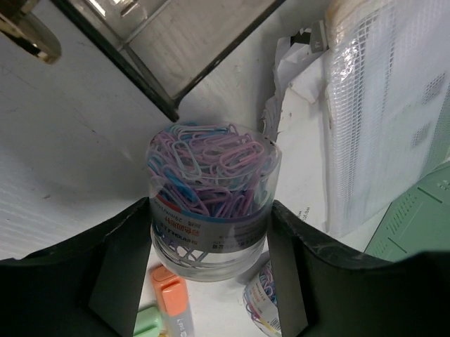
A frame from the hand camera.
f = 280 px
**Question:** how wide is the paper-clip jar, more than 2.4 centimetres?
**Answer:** yes

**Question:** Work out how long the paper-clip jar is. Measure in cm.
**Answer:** 7.2

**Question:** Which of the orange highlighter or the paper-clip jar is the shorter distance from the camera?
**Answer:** paper-clip jar

